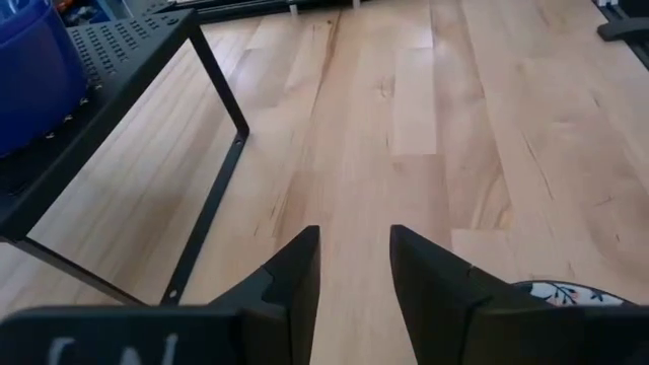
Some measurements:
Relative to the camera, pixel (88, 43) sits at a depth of 27.2 cm.
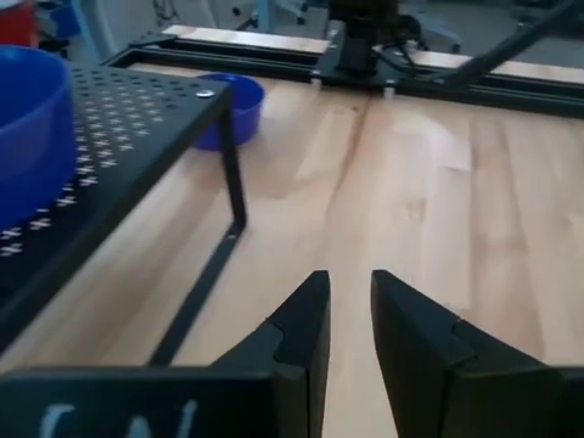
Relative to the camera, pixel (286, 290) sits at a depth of 32.1 cm.
